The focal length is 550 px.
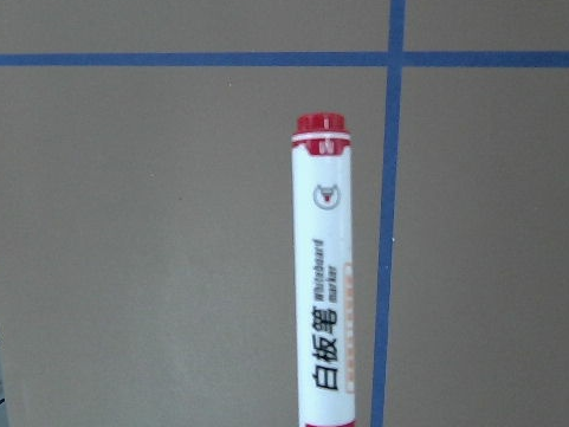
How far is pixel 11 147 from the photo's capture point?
0.506 meters

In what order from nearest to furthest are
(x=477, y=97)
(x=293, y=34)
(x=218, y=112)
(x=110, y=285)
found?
1. (x=477, y=97)
2. (x=293, y=34)
3. (x=218, y=112)
4. (x=110, y=285)

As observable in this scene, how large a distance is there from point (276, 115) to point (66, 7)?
201 millimetres

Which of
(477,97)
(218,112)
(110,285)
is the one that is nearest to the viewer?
(477,97)

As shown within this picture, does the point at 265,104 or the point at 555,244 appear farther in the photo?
the point at 265,104

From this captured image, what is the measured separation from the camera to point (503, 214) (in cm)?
37.3

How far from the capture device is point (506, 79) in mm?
354

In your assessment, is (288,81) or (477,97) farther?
(288,81)

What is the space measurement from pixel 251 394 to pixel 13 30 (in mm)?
377

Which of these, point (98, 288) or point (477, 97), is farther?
point (98, 288)

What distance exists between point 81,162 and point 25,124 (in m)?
0.065

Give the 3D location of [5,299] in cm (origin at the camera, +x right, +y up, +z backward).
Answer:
(-28.0, -8.7, -55.2)

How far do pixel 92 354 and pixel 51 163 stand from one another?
0.609 ft

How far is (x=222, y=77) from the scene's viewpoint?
421 mm

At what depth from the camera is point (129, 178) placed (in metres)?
0.471

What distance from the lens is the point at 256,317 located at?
0.459 m

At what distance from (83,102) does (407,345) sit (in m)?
0.334

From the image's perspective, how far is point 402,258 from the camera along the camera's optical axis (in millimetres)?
404

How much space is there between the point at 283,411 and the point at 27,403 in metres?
0.289

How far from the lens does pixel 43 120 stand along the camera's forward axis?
488 mm

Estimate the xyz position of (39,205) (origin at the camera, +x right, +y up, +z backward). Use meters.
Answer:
(-0.227, 0.008, -0.510)

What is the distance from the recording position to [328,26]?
15.17 inches

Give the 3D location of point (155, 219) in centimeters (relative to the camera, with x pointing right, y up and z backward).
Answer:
(-11.1, -0.5, -47.2)
